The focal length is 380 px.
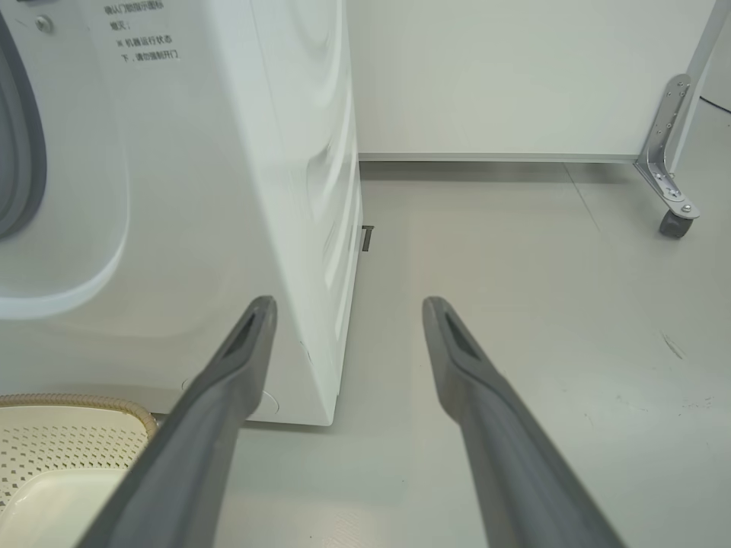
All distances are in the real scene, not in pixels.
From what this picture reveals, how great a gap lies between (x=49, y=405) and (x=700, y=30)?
99.1 cm

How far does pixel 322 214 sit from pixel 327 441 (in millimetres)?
266

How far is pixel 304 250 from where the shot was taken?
293 millimetres

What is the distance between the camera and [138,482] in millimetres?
54

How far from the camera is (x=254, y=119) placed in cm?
18.7

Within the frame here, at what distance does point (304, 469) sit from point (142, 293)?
0.882 feet

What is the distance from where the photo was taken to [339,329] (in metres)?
0.468

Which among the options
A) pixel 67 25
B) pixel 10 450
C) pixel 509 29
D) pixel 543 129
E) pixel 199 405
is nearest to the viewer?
pixel 199 405

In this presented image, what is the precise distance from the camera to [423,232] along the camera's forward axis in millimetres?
709

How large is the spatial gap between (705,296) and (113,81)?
29.89 inches

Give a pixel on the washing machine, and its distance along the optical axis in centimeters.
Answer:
(212,153), 18.6 centimeters

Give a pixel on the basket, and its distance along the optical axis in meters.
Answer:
[38, 449], 0.368 meters

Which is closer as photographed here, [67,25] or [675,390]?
[67,25]

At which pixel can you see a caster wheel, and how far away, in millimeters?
(673,221), 663 millimeters

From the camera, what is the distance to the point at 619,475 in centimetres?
41.1

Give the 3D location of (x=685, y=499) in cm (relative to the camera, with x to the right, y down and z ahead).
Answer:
(32.6, 23.0, 39.1)

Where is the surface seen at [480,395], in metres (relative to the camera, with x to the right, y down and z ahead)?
(0.022, 0.024, 0.076)

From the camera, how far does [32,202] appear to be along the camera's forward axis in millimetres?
233

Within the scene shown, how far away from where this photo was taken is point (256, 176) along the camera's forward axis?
0.196 meters

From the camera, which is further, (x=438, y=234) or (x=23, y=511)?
(x=438, y=234)
